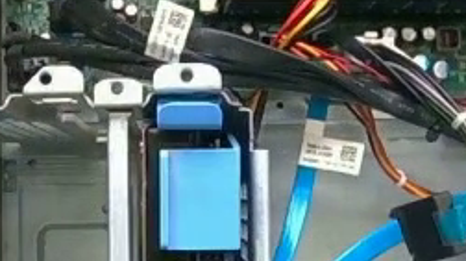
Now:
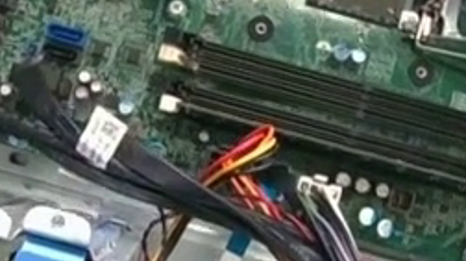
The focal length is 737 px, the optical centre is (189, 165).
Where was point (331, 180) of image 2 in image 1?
[381, 34]
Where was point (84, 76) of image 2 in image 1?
[117, 3]
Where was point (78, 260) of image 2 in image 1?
[216, 105]
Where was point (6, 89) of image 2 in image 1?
[47, 35]
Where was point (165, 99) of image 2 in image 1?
[203, 0]
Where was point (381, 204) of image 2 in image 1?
[431, 48]
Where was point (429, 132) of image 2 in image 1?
out of view
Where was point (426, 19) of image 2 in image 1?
out of view
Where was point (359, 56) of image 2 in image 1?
out of view
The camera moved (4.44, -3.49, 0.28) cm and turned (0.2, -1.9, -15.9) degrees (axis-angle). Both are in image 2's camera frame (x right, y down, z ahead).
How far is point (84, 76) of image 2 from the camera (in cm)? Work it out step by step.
Match in image 1: (117, 3)
Lens distortion: small
Corrected for the turn = (117, 3) rotated by (-0.2, 1.9, 15.9) degrees = (188, -4)
Parallax in x = 188 - 84 = 104 px
Pixels from centre = 188 - 189 = -1 px
Depth = (focal length * move right - pixels from centre * move ahead) / parallax = (737 * 4.44 - (-1) * 0.28) / 104 = (3272.28 - (-0.28)) / 104 = 3272.56 / 104 = 31.5 cm
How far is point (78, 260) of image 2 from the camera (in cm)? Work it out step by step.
Match in image 1: (216, 105)
Lens distortion: small
Corrected for the turn = (216, 105) rotated by (-0.2, 1.9, 15.9) degrees = (255, 121)
Parallax in x = 255 - 78 = 177 px
Pixels from centre = 255 - 189 = 66 px
Depth = (focal length * move right - pixels from centre * move ahead) / parallax = (737 * 4.44 - 66 * 0.28) / 177 = (3272.28 - 18.48) / 177 = 3253.8 / 177 = 18.4 cm
